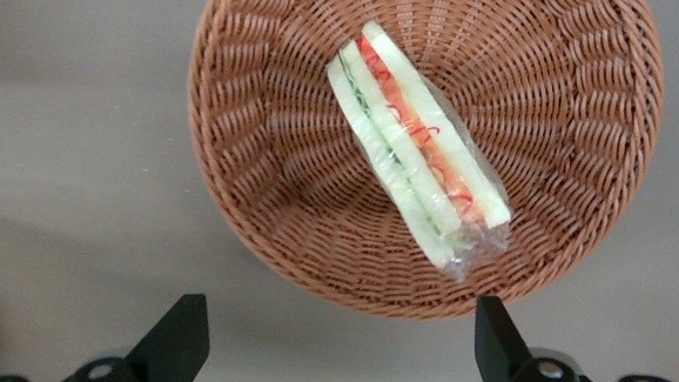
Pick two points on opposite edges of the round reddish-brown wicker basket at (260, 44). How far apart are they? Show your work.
Real size ≈ 28.6 cm
Edges: (189, 94), (663, 94)
Size in the image = 663 - 189 = 474 px
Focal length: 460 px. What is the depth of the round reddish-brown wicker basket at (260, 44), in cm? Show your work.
Depth = focal length * real size / size in the image = 460 * 28.6 / 474 = 27.8 cm
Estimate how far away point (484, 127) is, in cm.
32.6
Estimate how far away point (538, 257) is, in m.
0.32
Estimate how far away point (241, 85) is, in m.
0.31
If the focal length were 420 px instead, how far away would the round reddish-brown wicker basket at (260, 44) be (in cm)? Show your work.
Depth = focal length * real size / size in the image = 420 * 28.6 / 474 = 25.3 cm
